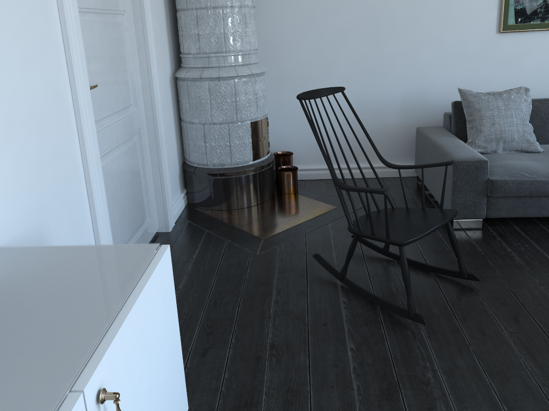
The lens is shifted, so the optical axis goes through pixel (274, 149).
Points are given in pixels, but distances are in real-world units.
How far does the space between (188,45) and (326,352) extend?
92.4 inches

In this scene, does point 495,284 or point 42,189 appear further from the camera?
point 495,284

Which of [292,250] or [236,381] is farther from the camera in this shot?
[292,250]

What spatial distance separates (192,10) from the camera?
3372 millimetres

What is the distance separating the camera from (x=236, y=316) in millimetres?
2317

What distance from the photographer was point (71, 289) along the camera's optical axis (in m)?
9.36

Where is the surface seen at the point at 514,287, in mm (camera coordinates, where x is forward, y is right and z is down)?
(2433, 1239, 712)

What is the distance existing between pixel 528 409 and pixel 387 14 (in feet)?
9.83

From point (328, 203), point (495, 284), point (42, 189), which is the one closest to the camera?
point (42, 189)

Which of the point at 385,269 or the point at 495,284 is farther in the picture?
the point at 385,269

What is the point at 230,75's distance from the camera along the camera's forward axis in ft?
11.2

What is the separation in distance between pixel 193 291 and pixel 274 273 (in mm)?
464

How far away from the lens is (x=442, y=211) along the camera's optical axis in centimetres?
246

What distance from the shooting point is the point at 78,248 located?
9.89 m

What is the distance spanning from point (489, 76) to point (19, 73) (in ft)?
11.7

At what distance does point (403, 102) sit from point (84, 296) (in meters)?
7.92

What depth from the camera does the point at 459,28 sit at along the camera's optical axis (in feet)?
12.7

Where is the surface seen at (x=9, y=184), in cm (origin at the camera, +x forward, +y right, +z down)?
(157, -88, 12)

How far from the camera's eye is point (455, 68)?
3962 millimetres

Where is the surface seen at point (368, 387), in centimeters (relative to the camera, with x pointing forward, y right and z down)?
(182, 36, 92)

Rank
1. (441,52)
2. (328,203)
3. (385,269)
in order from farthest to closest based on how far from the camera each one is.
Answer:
(441,52), (328,203), (385,269)

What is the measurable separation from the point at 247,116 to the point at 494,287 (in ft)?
6.50

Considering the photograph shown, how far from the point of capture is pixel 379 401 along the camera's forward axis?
5.74 ft
